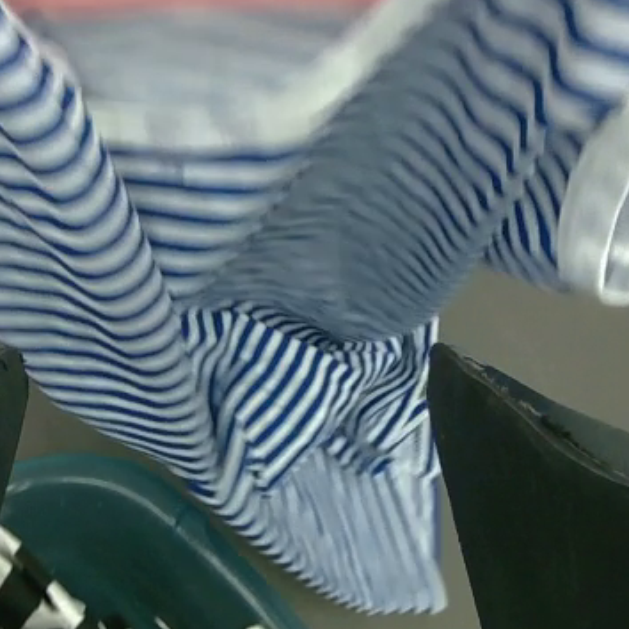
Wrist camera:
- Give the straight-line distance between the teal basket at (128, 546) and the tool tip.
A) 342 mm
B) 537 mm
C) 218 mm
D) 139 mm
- C) 218 mm
